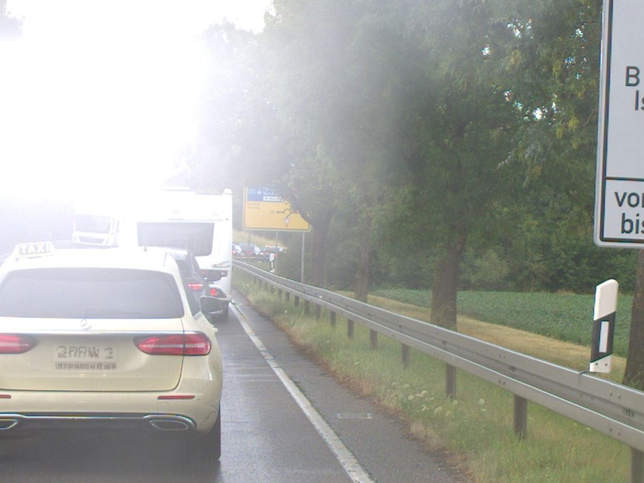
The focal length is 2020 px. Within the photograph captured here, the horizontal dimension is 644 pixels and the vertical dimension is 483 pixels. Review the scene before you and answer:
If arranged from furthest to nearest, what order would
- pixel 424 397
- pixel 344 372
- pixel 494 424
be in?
pixel 344 372, pixel 424 397, pixel 494 424

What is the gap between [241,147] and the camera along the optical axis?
7958 cm

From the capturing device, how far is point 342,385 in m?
21.8

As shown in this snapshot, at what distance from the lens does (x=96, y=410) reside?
41.8ft

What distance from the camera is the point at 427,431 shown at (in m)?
16.2

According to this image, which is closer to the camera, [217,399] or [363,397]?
[217,399]

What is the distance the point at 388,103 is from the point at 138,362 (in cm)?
2821

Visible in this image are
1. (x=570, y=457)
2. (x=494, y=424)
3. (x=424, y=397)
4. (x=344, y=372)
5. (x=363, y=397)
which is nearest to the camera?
(x=570, y=457)

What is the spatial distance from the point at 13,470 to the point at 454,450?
339cm

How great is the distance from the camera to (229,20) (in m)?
79.6

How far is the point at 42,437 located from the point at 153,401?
827 mm

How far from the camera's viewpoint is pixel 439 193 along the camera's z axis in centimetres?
4129

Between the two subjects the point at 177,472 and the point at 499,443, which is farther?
the point at 499,443

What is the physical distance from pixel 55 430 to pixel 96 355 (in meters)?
0.55

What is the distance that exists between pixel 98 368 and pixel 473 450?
2.90 m

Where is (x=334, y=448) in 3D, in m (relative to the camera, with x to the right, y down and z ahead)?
(0.10, 1.55, 15.14)

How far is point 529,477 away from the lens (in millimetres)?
12528

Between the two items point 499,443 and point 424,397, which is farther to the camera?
point 424,397

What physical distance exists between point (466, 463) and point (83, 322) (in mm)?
2812

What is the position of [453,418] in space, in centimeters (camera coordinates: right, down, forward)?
(105, 141, 1621)

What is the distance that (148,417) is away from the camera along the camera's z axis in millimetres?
12786

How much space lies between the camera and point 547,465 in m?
13.3

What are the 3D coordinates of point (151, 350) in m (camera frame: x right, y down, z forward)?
(-1.10, 0.70, 12.91)
